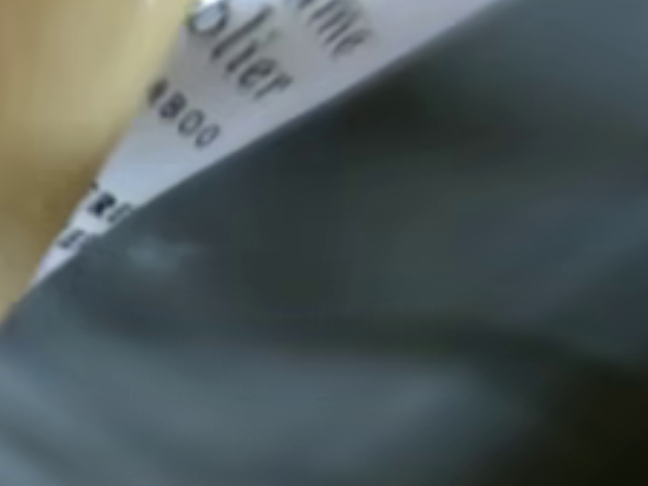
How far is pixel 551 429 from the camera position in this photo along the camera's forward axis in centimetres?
14.0

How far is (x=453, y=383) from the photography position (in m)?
0.136

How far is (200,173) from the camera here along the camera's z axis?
115 mm

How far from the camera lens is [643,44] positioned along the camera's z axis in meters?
0.111

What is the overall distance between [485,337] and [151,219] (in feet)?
0.154

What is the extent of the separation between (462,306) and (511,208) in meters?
0.015

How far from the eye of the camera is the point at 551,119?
0.115 metres

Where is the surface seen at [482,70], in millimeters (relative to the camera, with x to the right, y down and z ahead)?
(17, -19, 111)

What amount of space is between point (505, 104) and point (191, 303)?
0.152 feet

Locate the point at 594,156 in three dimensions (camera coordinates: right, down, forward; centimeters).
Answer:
(3.0, -1.0, 11.8)

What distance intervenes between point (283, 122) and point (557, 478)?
0.227 ft

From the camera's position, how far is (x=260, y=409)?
5.44 inches

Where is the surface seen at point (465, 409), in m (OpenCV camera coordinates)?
(0.019, 0.023, 0.139)

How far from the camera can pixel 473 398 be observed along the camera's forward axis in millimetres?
138

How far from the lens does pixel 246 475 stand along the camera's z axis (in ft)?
0.478

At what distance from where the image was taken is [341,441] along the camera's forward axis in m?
0.142
